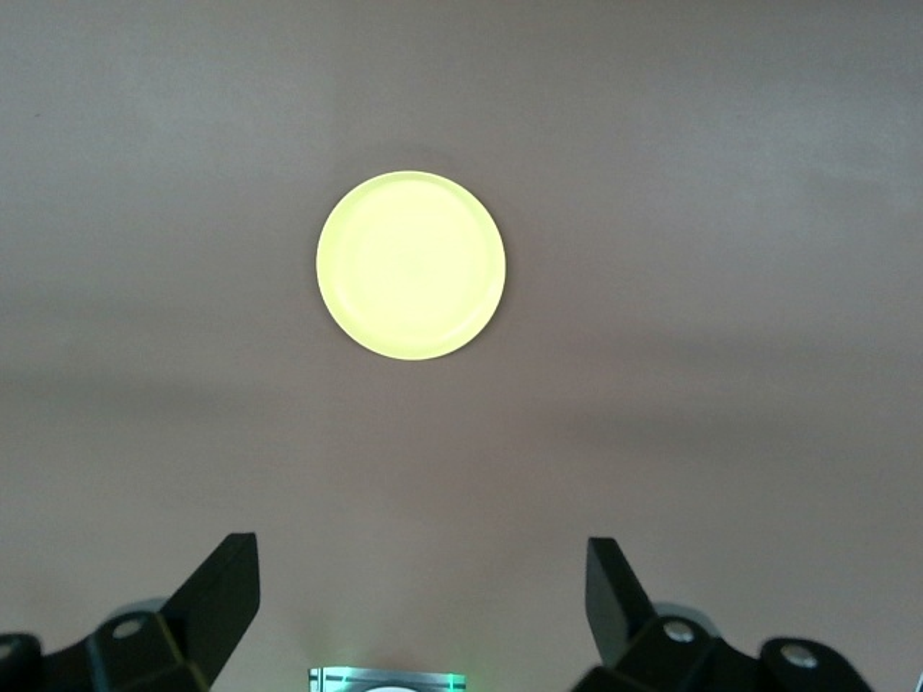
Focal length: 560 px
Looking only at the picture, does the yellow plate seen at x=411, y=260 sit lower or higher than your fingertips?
Higher.

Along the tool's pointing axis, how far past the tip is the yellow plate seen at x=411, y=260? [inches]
Around 16 inches.

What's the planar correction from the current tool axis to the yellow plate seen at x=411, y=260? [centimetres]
4 centimetres left, 10 centimetres up.

